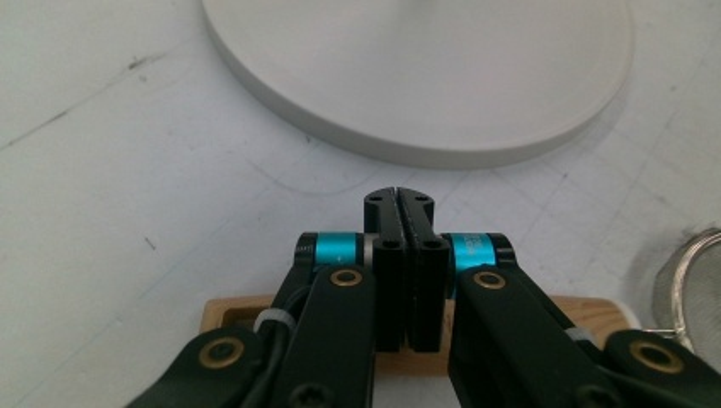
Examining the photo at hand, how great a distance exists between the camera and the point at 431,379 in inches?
4.37

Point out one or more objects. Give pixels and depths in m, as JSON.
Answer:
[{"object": "handle", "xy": [585, 310], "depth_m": 0.093}]

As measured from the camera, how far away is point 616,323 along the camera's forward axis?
0.094 meters

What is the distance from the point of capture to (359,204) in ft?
0.441

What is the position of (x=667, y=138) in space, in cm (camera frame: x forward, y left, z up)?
(16.6, -13.9, 3.0)

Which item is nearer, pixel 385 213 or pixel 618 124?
pixel 385 213

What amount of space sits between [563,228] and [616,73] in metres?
0.082

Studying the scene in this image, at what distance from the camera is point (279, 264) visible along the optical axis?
0.122 metres

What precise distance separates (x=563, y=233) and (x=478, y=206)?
34mm

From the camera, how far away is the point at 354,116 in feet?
0.453

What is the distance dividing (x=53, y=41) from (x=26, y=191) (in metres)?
0.071

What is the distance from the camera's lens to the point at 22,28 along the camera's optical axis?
0.502 feet

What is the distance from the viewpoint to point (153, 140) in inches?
5.38

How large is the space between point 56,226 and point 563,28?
223 mm

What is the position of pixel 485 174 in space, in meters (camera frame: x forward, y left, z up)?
(0.146, -0.049, 0.012)

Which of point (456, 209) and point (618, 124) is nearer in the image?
point (456, 209)

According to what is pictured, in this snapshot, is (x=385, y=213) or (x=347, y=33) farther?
(x=347, y=33)

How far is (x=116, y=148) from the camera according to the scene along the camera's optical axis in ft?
0.438
